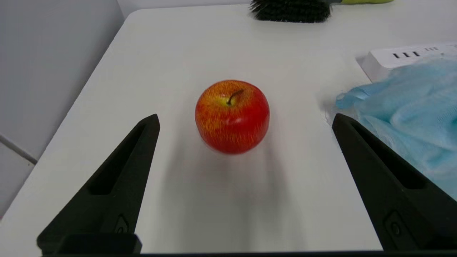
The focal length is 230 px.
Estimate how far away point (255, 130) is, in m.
0.234
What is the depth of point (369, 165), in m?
0.090
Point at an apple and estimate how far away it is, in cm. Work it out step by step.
Pixel: (232, 109)
Edge pixels: (195, 117), (269, 117)
Size in pixels = 269 - 195 = 74 px
True size ≈ 7.8 cm
Distance from the camera = focal length * true size / size in pixels = 230 * 7.8 / 74 = 24.2 cm
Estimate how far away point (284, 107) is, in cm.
31.5
